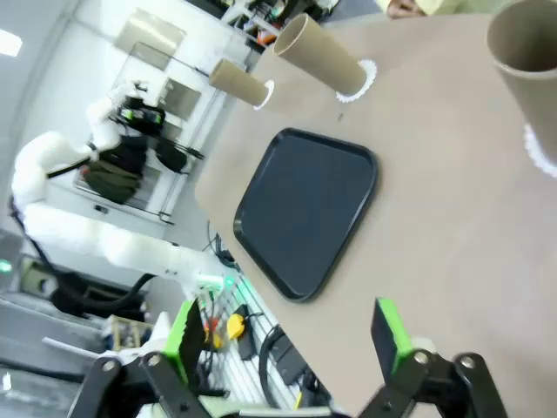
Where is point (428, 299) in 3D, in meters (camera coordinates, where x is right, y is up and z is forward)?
(0.162, -0.087, 0.315)

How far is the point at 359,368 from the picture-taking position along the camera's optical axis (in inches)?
13.88

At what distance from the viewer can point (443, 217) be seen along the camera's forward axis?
1.085ft

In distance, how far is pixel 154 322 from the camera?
3.627 meters

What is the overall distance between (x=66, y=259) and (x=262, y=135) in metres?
4.064

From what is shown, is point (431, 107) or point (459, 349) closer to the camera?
point (459, 349)

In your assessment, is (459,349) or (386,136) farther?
(386,136)

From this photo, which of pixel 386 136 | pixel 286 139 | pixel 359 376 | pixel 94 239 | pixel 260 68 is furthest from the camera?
pixel 260 68

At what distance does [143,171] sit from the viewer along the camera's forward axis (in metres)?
3.888

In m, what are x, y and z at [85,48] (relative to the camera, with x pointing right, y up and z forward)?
(-2.396, 2.099, 2.934)

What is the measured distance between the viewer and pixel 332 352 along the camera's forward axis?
15.53 inches

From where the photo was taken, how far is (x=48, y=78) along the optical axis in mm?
2839

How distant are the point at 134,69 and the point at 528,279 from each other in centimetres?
419.6

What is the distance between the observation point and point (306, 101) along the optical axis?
65.3 cm

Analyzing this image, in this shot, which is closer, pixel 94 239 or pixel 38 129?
pixel 94 239

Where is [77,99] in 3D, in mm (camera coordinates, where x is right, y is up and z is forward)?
(-2514, 1476, 3121)

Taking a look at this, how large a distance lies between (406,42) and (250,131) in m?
0.494

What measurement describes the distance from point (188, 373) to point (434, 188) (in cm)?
34.6

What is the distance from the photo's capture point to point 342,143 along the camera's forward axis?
490 mm

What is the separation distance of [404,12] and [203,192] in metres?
0.774

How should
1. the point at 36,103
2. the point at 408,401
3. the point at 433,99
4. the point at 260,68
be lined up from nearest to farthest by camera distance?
the point at 408,401, the point at 433,99, the point at 260,68, the point at 36,103

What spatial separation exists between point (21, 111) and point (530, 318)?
4398mm

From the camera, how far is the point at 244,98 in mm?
832
